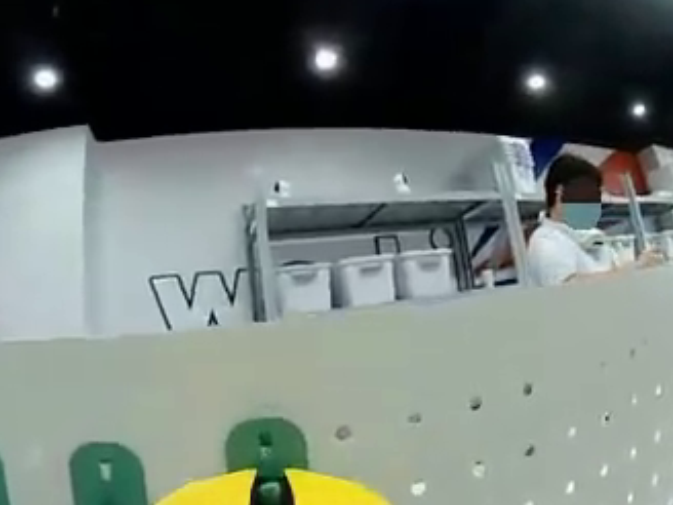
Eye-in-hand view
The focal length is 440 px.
The Euclidean distance from the green hook @ (267, 446) to the pegboard @ (518, 423) measures 0.10 m.
The spot at pixel (386, 372) sits 0.14 m from the camera.
In terms of distance to the camera, between the pegboard @ (518, 423) and the green hook @ (267, 446) the larger belongs to the pegboard.
Along the camera's viewing axis, the spot at pixel (17, 337) is 1.85 m out.
How much farther the spot at pixel (460, 179) is than the spot at pixel (97, 175) from the camera: 0.66 m.
Along the camera's viewing axis, the spot at pixel (76, 140) is 2.23 m out.
